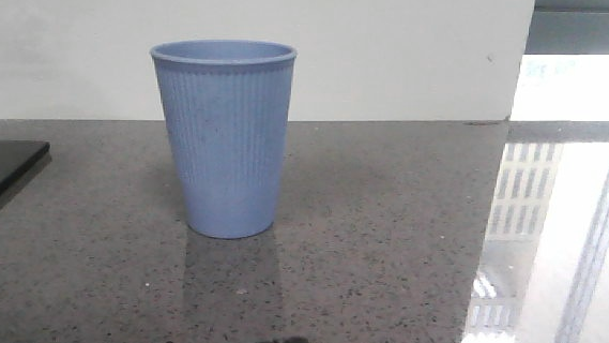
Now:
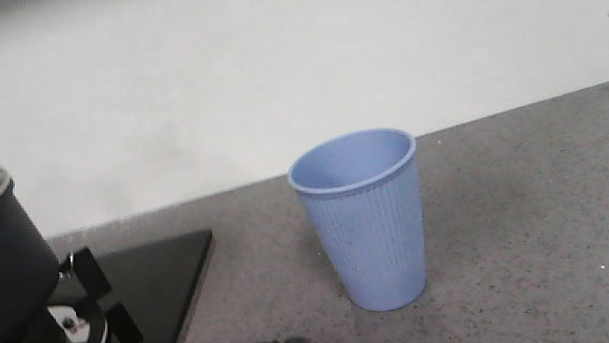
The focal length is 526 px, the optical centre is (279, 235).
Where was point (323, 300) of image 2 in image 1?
[158, 221]
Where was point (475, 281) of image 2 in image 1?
[322, 229]
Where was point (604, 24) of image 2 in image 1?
[480, 63]
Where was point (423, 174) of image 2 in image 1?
[294, 146]
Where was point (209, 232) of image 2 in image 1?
[45, 144]
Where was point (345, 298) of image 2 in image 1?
[182, 222]
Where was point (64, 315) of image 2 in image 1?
out of view
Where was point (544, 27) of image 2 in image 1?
[430, 49]
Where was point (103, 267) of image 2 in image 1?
out of view
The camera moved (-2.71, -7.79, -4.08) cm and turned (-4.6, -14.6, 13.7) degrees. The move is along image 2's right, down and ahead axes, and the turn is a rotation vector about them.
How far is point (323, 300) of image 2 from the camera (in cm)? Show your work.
Match in image 1: (158, 221)
Lens distortion: small
Corrected for the turn = (158, 221) rotated by (4.6, 14.6, -13.7) degrees = (288, 192)
Disparity in y = 192 − 300 = -108 px
Pixels from centre = 192 − 235 = -43 px
Depth = (focal length × move down − pixels from centre × move ahead) / disparity = (526 × (-7.79) − (-43) × (-4.08)) / (-108) = (-4097.54 − 175.44) / (-108) = -4272.98 / (-108) = 39.6 cm
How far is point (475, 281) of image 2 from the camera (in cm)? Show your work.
Match in image 1: (322, 229)
Lens distortion: small
Corrected for the turn = (322, 229) rotated by (4.6, 14.6, -13.7) degrees = (454, 158)
Disparity in y = 158 − 281 = -123 px
Pixels from centre = 158 − 235 = -77 px
Depth = (focal length × move down − pixels from centre × move ahead) / disparity = (526 × (-7.79) − (-77) × (-4.08)) / (-123) = (-4097.54 − 314.16) / (-123) = -4411.7 / (-123) = 35.9 cm
